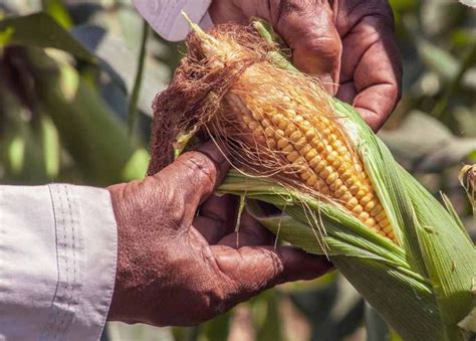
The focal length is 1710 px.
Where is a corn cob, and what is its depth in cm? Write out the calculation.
Position in the image: (299, 138)
Endpoints: (197, 33), (394, 232)
Size in the image = sqrt((394 - 197)**2 + (232 - 33)**2) = 280 px
Actual size ~ 17.0 cm
Distance from the camera = focal length * actual size / size in the image = 1710 * 17.0 / 280 = 103.8 cm
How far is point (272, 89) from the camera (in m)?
1.045
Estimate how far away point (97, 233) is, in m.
0.966
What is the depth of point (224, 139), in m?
1.049
